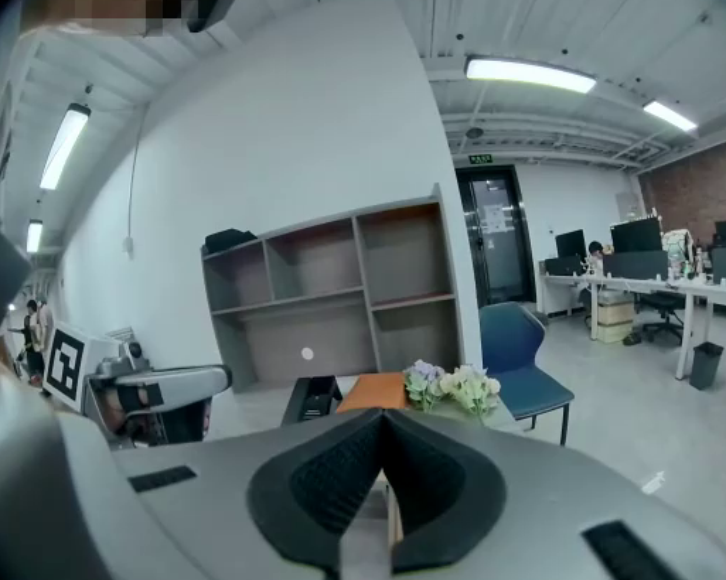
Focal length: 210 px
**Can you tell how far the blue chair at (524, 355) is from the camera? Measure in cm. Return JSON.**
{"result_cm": 99.4}

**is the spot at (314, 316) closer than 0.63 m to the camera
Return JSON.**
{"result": false}

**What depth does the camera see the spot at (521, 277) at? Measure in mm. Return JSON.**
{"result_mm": 2913}

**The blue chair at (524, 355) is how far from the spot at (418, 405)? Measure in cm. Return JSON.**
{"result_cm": 93.7}

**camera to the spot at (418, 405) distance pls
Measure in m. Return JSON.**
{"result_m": 0.490}

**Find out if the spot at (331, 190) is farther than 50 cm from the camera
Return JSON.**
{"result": true}

